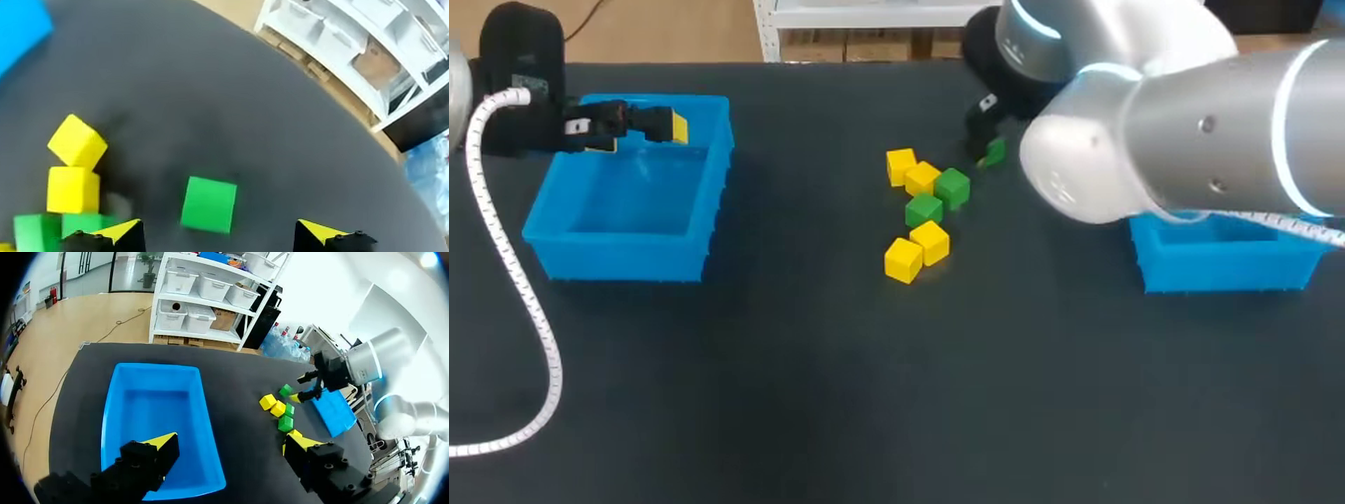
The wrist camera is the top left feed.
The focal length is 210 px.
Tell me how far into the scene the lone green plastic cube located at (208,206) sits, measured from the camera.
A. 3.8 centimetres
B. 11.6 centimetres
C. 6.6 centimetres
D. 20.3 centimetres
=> B
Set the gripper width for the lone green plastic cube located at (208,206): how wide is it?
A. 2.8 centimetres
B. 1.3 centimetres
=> A
